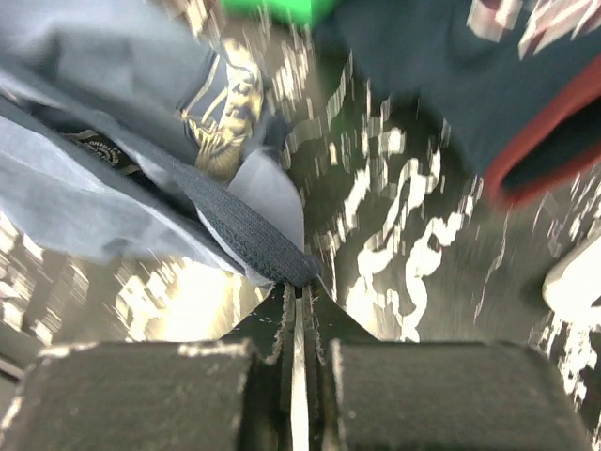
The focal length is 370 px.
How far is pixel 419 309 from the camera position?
300mm

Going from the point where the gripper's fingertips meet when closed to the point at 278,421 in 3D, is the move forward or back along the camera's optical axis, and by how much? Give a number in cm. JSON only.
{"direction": "back", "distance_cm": 8.8}

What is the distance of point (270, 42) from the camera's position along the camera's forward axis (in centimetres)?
34.2

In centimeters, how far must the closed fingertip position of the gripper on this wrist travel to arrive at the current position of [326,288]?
16.2

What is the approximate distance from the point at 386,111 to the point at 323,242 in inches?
5.10

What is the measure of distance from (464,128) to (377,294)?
143 mm

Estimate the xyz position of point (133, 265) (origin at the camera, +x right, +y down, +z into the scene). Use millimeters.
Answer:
(-150, 31, 321)

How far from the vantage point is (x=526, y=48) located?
0.582ft

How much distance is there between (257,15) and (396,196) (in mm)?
217

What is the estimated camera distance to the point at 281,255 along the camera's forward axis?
130 mm

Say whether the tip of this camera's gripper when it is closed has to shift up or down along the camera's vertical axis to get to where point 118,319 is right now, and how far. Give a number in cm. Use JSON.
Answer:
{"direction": "down", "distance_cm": 5.9}

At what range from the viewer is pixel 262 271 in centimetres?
12.8

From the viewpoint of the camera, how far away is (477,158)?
8.44 inches

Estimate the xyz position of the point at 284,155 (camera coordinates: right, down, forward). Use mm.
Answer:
(-18, -66, 326)

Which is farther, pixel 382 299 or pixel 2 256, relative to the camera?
pixel 2 256

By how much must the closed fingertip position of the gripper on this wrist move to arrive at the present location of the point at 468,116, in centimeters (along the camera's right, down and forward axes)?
(10.6, -9.1, 8.2)

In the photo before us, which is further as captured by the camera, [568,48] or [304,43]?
[304,43]

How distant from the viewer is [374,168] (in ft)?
1.047

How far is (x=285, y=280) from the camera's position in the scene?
127 millimetres

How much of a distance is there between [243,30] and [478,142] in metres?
0.247

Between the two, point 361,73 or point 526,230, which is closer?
point 526,230

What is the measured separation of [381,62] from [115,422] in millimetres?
335

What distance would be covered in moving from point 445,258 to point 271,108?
20.1 cm

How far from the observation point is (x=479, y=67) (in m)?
0.209

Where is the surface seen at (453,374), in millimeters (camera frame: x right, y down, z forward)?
(13, 13, 32)

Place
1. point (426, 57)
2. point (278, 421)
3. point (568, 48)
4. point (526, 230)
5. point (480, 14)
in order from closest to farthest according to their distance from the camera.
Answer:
point (278, 421), point (568, 48), point (480, 14), point (426, 57), point (526, 230)

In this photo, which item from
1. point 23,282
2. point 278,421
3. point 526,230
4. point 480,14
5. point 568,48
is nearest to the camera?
point 278,421
